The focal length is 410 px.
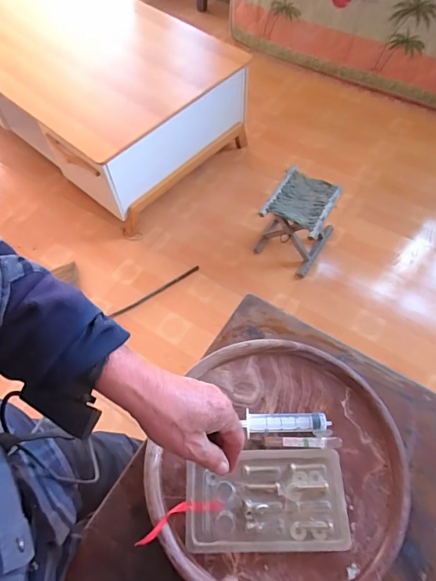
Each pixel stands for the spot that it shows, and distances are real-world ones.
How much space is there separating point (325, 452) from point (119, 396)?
0.267 m

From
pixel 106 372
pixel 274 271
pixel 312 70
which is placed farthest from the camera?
pixel 312 70

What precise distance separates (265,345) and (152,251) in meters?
1.213

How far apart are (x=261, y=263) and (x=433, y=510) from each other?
1.208 m

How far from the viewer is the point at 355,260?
1634mm

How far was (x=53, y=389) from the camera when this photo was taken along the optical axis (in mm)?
346

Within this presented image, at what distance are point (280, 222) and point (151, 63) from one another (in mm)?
742

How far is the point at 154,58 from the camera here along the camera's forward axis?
141.3 cm

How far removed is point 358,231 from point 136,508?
58.25 inches

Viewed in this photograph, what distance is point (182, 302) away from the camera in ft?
5.070

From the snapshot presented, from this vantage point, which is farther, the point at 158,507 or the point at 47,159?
the point at 47,159

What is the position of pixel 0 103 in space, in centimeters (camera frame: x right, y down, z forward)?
(-89.8, -77.2, 167.4)

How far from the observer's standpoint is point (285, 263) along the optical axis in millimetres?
1592

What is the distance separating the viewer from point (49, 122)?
4.640 ft

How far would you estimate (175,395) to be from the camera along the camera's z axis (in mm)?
377

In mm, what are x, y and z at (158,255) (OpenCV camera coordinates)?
(-247, -146, 1688)

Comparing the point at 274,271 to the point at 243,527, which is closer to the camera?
the point at 243,527

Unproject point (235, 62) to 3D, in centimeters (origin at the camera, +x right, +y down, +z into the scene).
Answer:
(7.0, -90.2, 160.8)

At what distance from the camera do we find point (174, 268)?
1.675 m

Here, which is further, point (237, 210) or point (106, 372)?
point (237, 210)

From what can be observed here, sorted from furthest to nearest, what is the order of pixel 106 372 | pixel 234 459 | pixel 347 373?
pixel 347 373
pixel 234 459
pixel 106 372

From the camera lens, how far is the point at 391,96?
2.026m

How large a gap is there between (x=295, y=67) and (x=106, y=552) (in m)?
2.301
